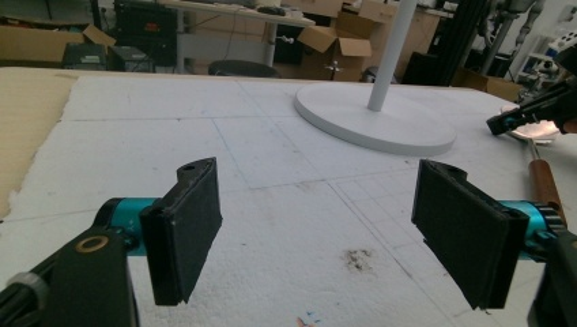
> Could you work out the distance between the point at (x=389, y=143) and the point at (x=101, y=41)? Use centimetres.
244.3 centimetres.
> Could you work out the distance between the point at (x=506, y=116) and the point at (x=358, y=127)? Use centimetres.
23.6 centimetres.
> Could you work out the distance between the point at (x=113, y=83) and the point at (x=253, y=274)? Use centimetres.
31.5 centimetres.
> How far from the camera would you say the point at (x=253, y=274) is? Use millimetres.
156 millimetres.
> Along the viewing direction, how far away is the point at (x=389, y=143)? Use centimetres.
30.7 centimetres.
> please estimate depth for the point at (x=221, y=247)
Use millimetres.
168 millimetres.
